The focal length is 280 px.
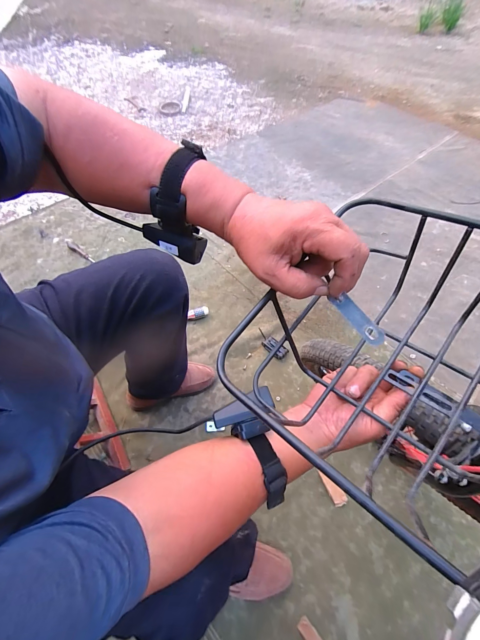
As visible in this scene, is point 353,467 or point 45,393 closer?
point 45,393

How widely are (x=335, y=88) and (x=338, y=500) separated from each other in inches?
101.74

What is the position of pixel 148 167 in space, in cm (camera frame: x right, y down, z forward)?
(-8.5, -14.2, 26.3)

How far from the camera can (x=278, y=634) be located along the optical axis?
590mm

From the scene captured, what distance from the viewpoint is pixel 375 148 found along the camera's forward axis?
1.629m

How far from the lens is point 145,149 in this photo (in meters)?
0.261

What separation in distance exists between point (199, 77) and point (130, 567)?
9.575ft

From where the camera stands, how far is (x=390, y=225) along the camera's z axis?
127.3 cm

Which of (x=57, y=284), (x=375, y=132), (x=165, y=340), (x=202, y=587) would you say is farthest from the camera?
(x=375, y=132)

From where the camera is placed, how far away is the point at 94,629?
0.621 ft

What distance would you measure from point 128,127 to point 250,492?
367 mm

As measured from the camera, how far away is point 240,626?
596mm

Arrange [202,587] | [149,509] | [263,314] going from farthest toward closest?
[263,314]
[202,587]
[149,509]

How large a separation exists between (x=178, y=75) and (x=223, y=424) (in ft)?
9.208

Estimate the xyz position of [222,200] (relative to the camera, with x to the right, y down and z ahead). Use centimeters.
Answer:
(-1.6, -11.2, 26.5)

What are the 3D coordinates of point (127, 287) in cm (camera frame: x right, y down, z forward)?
(-19.3, -5.6, 48.4)

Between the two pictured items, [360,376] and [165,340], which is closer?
[360,376]

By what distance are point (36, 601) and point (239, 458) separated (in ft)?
0.569

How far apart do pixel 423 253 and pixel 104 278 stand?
4.366ft

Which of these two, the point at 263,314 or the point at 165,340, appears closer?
the point at 165,340

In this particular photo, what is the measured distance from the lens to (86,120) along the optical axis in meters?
0.249

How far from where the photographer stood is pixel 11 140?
0.222 metres

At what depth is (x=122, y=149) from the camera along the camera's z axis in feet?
0.849
